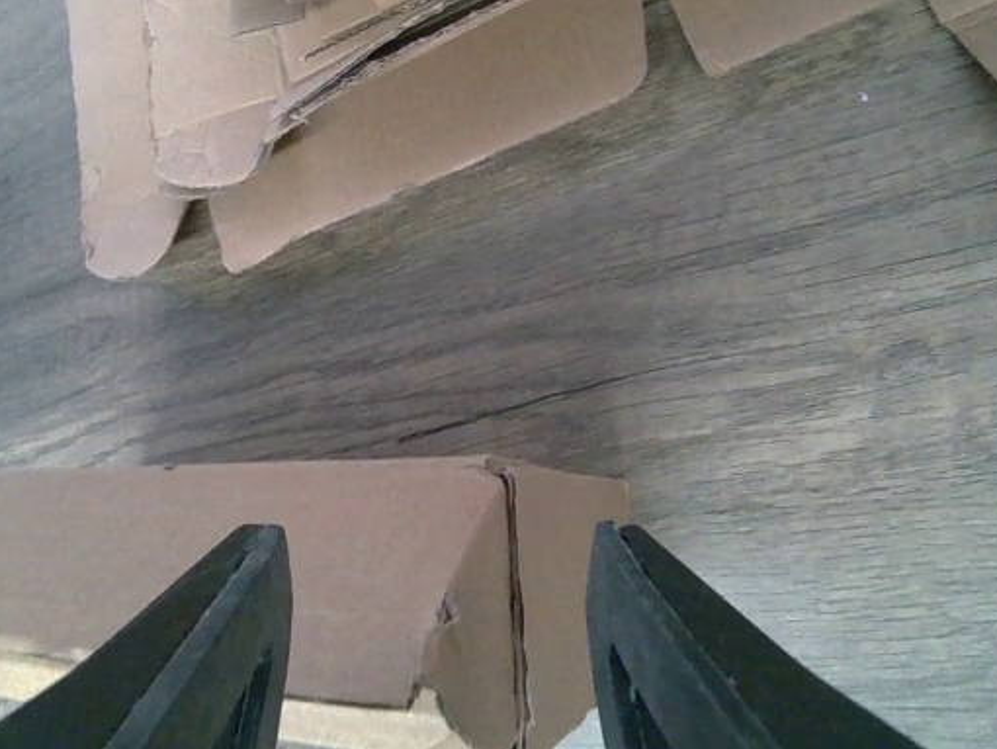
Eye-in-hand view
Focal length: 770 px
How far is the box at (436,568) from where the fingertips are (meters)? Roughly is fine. 0.02 meters.
